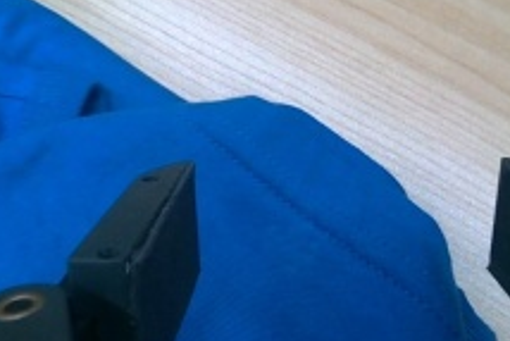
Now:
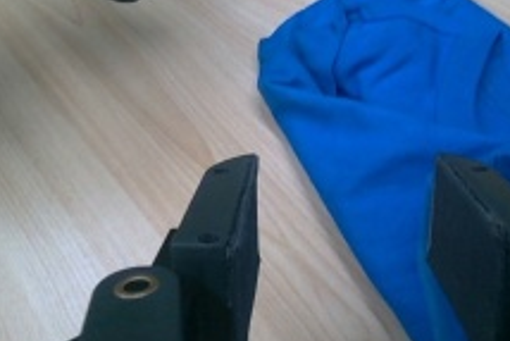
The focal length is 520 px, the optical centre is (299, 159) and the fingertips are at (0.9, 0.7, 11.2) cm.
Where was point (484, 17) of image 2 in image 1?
[92, 50]
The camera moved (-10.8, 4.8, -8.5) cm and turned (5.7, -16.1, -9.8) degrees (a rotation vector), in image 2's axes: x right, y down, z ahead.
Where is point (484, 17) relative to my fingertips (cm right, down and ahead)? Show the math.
Same point in image 1: (92, 50)
Lens distortion: small
Corrected for the turn = (92, 50) rotated by (-5.7, 16.1, 9.8) degrees = (265, 89)
Shift in x = 265 - 484 = -219 px
Pixels from centre = 265 - 299 = -34 px
Depth = (focal length * move right - pixels from centre * move ahead) / shift = (520 * (-10.8) - (-34) * (-8.5)) / (-219) = (-5616 - 289) / (-219) = -5905 / (-219) = 27.0 cm
Right of the camera = (x - centre x) * depth / focal length = (484 - 299) * 27.0 / 520 = 9.6 cm
Down from the camera = (y - centre y) * depth / focal length = (17 - 159) * 27.0 / 520 = -7.4 cm
Offset = (right, down, depth) - fingertips = (9.6, -7.4, 27.0) - (0.9, 0.7, 11.2) = (8.7, -8.1, 15.8) cm
Would the fingertips close on that exact spot? no
